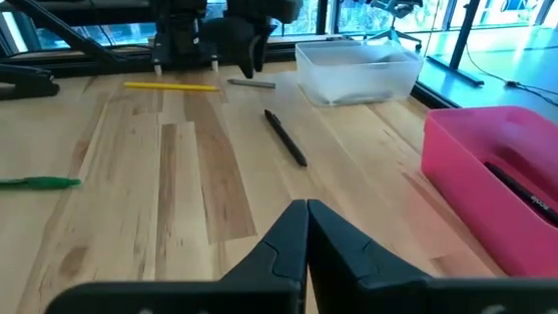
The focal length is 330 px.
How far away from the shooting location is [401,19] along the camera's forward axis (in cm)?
353.5

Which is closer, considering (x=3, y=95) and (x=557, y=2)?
(x=3, y=95)

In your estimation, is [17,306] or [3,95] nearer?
[17,306]

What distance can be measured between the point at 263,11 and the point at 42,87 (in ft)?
1.22

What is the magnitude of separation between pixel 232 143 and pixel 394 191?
0.20 m

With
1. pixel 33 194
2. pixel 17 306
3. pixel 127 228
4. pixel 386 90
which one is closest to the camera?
pixel 17 306

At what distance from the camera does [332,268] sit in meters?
0.07

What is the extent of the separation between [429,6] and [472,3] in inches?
31.56

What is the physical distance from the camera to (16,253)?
0.27m

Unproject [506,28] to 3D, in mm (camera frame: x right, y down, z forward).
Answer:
(2986, -1684, 4222)

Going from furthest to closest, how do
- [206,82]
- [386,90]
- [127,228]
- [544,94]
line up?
[544,94], [206,82], [386,90], [127,228]

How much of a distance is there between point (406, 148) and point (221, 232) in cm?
25.9

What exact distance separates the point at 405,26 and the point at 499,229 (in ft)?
12.60

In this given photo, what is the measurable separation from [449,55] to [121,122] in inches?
146.98

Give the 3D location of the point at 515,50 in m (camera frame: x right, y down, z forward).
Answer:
(2.671, -1.199, 3.632)

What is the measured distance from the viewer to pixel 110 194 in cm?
33.3

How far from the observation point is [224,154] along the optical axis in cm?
39.7

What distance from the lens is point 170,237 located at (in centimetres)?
28.9

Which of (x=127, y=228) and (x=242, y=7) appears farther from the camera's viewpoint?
(x=242, y=7)

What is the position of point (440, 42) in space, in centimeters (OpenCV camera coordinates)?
(182.6, -129.3, 365.4)

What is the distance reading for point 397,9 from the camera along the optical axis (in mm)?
3407

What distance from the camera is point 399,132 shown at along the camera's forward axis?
17.72 inches

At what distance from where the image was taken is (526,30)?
417.9cm
